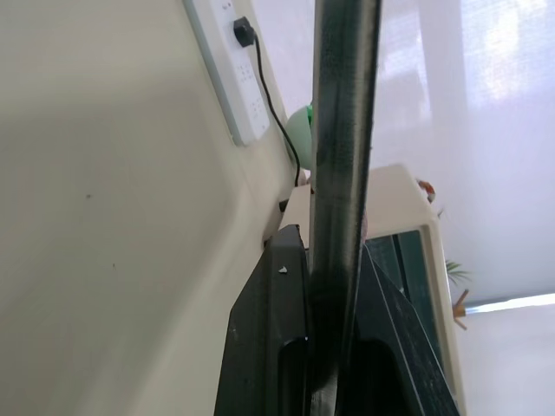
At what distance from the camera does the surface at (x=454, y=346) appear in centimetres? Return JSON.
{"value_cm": 38.2}

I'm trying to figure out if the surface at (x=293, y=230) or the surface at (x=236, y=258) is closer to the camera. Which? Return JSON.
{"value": "surface at (x=293, y=230)"}

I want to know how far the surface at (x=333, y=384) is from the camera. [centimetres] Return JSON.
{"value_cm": 6.5}

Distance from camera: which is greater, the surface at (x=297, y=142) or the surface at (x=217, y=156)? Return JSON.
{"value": "surface at (x=297, y=142)"}

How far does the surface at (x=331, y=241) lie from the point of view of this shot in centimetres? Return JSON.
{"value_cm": 5.9}

